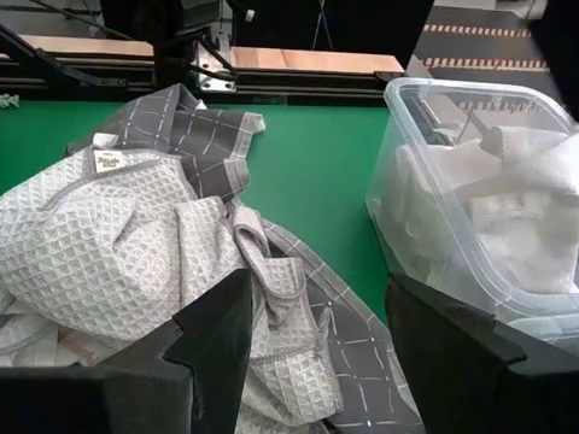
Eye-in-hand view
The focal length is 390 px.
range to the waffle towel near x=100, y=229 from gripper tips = 192 mm
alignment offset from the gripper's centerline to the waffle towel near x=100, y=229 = left 129 mm / down 39 mm
